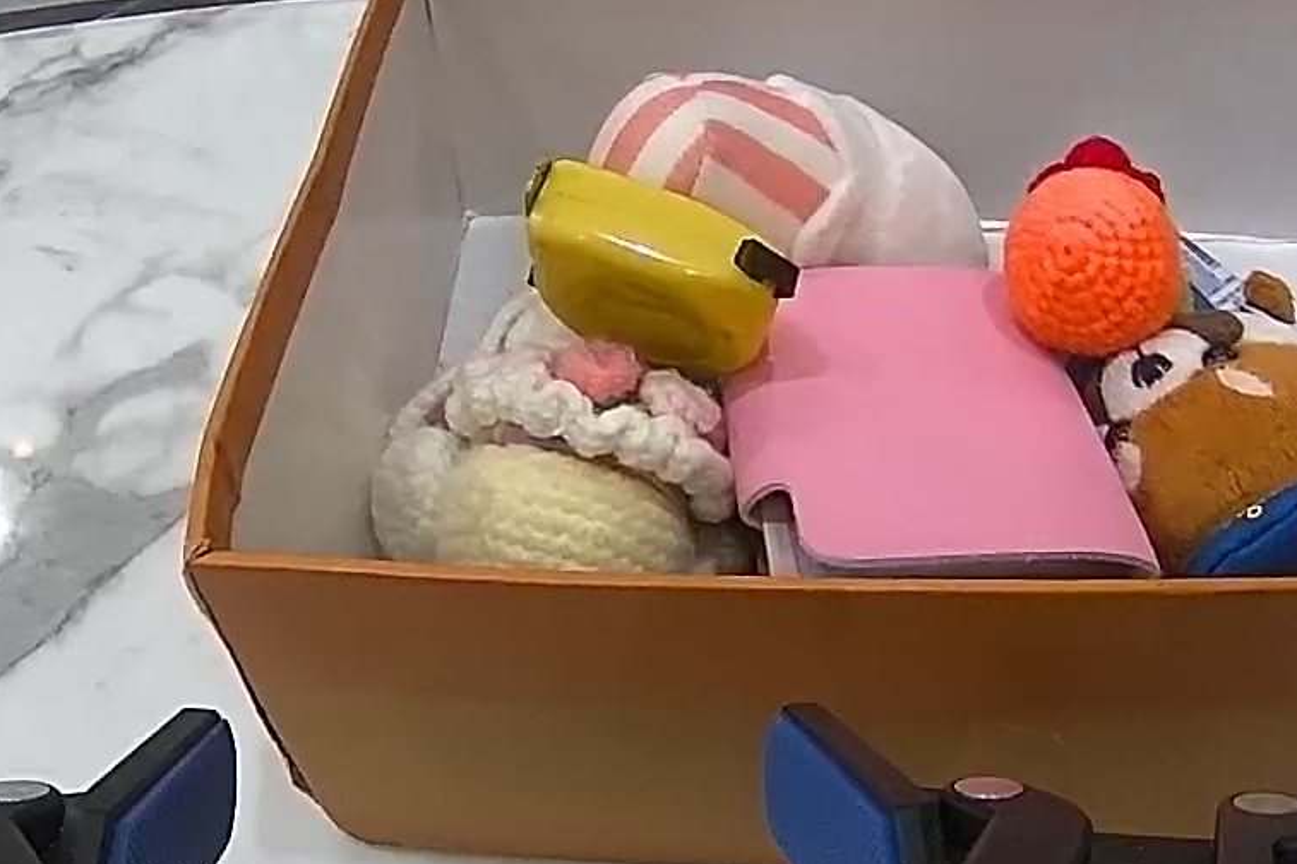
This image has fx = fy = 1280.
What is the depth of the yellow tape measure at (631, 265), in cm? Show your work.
Actual span: about 5.4 cm
Opposite edges: (525, 223), (771, 321)
Apparent span = sqrt((771 - 525)^2 + (321 - 223)^2) = 265 px
Distance from the camera = focal length * actual span / apparent span = 1280 * 5.4 / 265 = 26.1 cm
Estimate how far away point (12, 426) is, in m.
0.379
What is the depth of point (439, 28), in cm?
35.4
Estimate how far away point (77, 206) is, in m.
0.450
